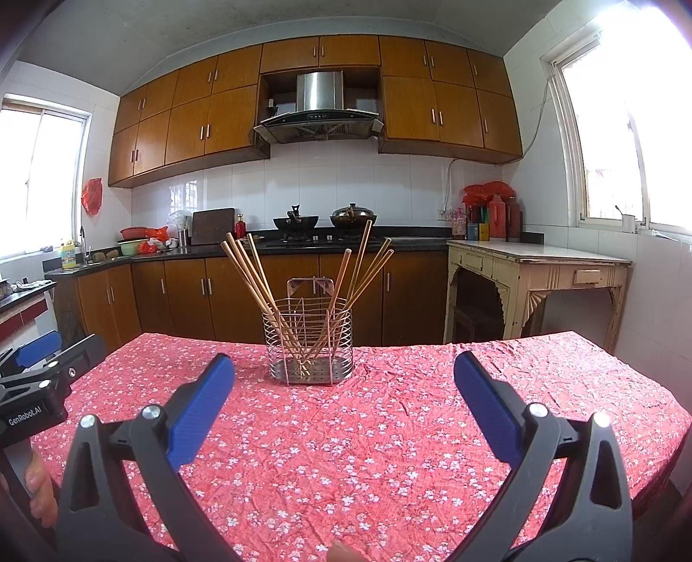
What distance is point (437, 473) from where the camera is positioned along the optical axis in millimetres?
221

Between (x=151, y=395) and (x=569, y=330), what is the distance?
6.222ft

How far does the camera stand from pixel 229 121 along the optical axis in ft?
4.898

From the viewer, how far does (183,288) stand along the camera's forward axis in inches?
60.56

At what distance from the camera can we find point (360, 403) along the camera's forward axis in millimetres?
360

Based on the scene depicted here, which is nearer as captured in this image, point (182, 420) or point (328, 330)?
point (182, 420)

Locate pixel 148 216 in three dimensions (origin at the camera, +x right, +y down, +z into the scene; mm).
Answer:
(-1893, -627, 1985)

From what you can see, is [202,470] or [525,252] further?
[525,252]

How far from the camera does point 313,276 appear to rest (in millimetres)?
1511

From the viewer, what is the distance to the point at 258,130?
4.957 ft

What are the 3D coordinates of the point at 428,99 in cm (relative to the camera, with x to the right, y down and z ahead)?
(57.4, -125.5, 144.3)

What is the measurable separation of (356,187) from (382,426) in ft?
6.102

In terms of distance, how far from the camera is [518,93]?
130.9cm

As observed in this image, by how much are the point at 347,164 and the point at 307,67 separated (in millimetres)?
835

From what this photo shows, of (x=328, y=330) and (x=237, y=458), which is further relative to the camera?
(x=328, y=330)

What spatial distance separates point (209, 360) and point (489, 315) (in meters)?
1.198

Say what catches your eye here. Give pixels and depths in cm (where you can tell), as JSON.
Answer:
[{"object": "red floral cloth", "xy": [389, 432], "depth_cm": 29.6}, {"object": "wire utensil holder", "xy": [308, 342]}, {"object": "cream side table", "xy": [536, 268], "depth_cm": 70.3}]

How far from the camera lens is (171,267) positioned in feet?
4.949
